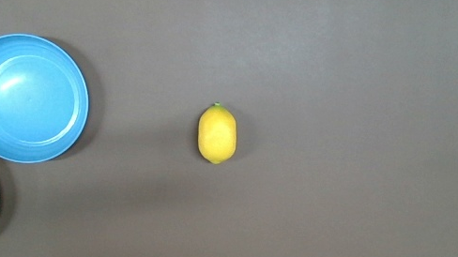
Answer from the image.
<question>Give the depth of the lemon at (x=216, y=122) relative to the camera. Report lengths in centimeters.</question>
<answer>53.7 cm</answer>
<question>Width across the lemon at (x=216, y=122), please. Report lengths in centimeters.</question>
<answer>5.6 cm</answer>
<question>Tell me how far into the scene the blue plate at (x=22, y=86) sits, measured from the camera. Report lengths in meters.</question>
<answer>0.568 m</answer>
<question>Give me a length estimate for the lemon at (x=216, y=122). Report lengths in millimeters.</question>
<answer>94 mm</answer>
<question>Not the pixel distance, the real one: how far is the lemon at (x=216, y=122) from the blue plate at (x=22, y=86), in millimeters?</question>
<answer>312 mm</answer>
